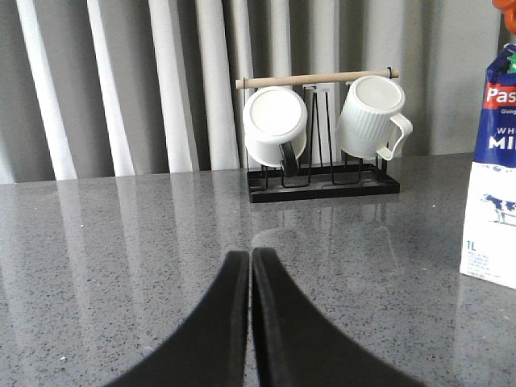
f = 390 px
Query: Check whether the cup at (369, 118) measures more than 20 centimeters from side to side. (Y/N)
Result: N
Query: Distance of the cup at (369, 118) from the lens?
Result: 544 millimeters
